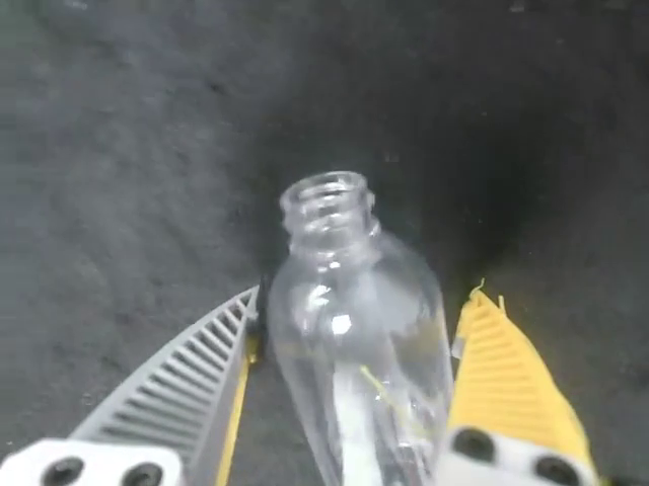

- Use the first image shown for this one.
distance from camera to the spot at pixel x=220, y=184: 5 in.
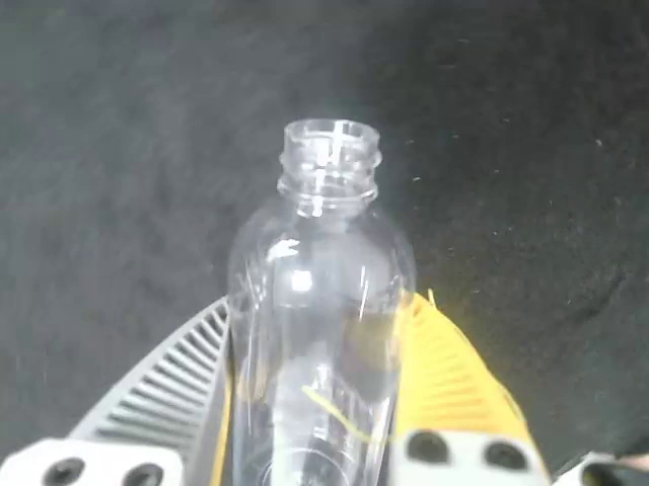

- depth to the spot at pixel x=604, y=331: 7 in.
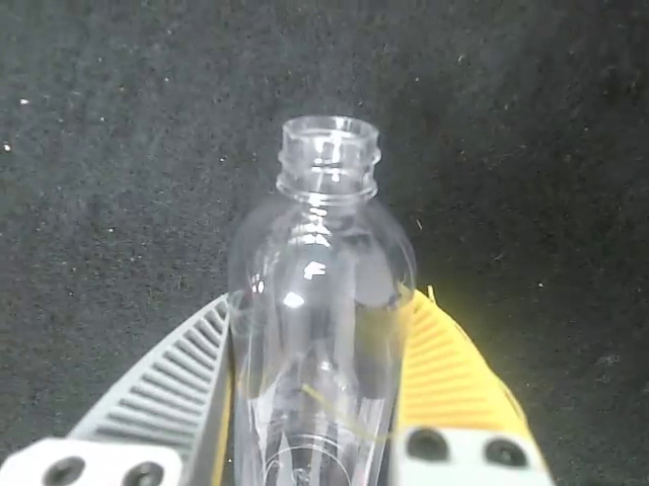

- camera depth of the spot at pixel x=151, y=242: 6 in.
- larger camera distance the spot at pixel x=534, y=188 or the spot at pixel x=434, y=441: The spot at pixel x=534, y=188.
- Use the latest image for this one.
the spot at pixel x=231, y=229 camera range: 6 in.
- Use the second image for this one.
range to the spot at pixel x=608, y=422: 8 in.
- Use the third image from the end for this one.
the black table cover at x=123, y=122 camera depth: 4 in.
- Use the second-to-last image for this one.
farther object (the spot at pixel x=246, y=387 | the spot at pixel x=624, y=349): The spot at pixel x=624, y=349.
